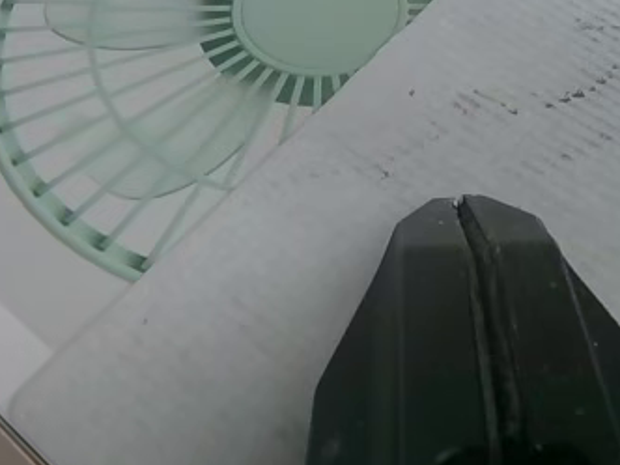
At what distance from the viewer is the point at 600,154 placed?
0.106 meters

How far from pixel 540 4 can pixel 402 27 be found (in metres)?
0.024

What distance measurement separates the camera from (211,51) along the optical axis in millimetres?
123

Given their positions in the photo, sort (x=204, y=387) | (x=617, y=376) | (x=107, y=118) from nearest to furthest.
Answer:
(x=617, y=376) → (x=204, y=387) → (x=107, y=118)

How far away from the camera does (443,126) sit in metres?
0.111

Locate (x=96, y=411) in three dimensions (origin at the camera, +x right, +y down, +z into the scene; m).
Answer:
(-0.025, 0.021, 0.095)

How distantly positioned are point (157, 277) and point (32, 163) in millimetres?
29

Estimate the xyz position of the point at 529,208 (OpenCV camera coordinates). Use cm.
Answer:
(3.1, -0.3, 10.3)

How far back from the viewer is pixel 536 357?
64 mm

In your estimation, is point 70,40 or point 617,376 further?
point 70,40

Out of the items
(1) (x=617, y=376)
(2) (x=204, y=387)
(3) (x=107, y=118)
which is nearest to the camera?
(1) (x=617, y=376)

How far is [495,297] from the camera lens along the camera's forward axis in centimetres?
7.3

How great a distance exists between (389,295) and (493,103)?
4.9 cm

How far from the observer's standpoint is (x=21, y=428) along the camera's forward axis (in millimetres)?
96

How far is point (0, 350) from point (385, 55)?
69 mm

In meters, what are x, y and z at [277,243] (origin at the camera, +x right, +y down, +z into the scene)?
(-0.004, 0.002, 0.104)

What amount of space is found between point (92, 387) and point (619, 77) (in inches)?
3.49

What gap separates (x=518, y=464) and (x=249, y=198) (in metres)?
0.059

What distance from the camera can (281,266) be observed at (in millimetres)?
102

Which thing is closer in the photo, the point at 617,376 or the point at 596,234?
the point at 617,376

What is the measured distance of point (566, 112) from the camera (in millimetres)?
110

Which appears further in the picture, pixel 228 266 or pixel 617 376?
pixel 228 266

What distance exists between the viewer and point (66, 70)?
12.4 centimetres
